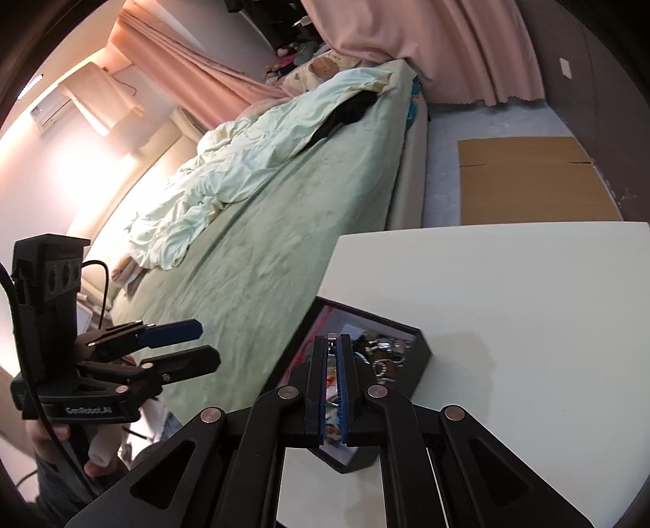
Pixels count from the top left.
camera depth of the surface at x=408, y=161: 67.9cm
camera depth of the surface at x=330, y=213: 40.8cm
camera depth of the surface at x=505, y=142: 84.0cm
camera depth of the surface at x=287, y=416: 7.2cm
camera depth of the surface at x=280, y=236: 44.6cm
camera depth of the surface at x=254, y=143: 99.1cm
